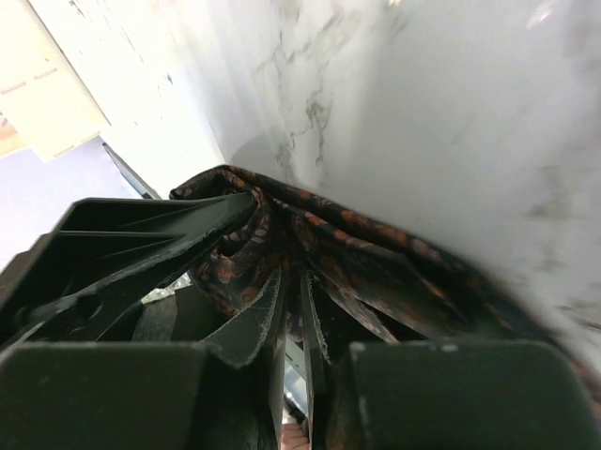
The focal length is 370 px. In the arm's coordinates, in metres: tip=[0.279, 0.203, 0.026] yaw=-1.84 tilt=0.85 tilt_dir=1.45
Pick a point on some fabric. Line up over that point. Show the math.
Fabric: pixel (380, 272)
Where the gripper would land: (308, 265)
Error right in the image ≈ 0.029 m
Error up in the image ≈ 0.036 m
Image right, in the arm's axes = (cos(yaw), sin(yaw)) = (cos(-1.84), sin(-1.84)) = (-0.266, -0.964)
Image up, in the arm's axes = (-sin(yaw), cos(yaw)) = (0.964, -0.266)
Move = error right × image right + error up × image up = 0.029 × (-0.266, -0.964) + 0.036 × (0.964, -0.266) = (0.027, -0.038) m
New position = tip + move = (0.279, 0.203) + (0.027, -0.038) = (0.306, 0.165) m
Length of the move = √(0.027² + (-0.038)²) = 0.047 m
Lined up before the move (within 0.02 m)? 0.047 ≥ 0.02, so no
